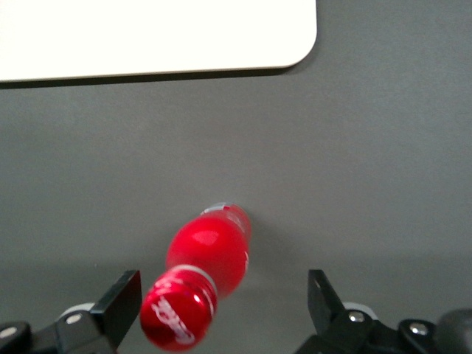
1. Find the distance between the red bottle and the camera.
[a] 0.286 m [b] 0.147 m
b
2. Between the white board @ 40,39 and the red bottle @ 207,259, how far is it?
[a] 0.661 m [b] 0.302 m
b
